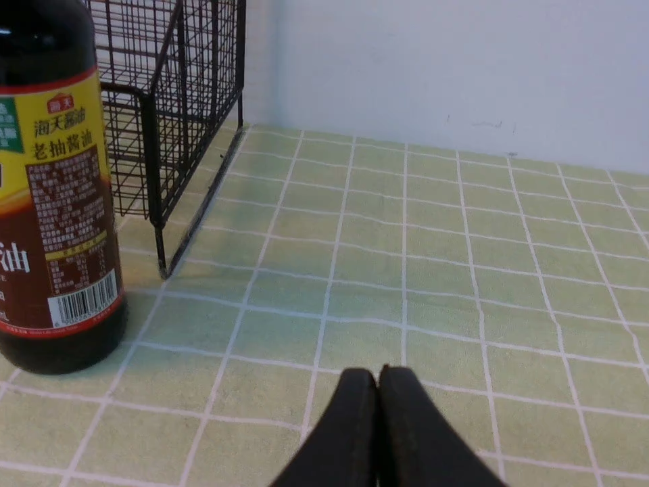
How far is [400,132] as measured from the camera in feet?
1.999

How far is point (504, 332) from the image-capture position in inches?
15.64

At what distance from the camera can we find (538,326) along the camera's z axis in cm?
40.4

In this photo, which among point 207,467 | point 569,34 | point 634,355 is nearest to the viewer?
point 207,467

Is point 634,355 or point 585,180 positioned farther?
point 585,180

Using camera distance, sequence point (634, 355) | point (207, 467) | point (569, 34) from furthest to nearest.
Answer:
point (569, 34), point (634, 355), point (207, 467)

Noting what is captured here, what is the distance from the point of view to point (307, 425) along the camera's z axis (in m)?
0.325

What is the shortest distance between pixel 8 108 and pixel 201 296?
0.182 metres

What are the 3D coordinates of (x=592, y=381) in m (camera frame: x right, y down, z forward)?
(0.163, 0.084, 0.366)

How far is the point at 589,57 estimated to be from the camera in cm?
54.7

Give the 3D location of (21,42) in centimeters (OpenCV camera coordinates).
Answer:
(-11.2, -7.4, 23.6)

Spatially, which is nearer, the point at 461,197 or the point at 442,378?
the point at 442,378

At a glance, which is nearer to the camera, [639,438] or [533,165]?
[639,438]

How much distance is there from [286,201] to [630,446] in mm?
304

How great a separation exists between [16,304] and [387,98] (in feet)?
1.292

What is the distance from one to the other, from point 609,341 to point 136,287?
0.312 m

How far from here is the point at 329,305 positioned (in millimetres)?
403

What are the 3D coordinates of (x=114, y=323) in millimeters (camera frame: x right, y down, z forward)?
(-114, 44, 342)

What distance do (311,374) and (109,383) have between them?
0.110 metres

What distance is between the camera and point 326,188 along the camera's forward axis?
52.8 cm

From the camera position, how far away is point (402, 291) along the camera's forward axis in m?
0.422

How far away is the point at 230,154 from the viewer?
55.6 centimetres

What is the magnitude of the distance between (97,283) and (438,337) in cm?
20.3
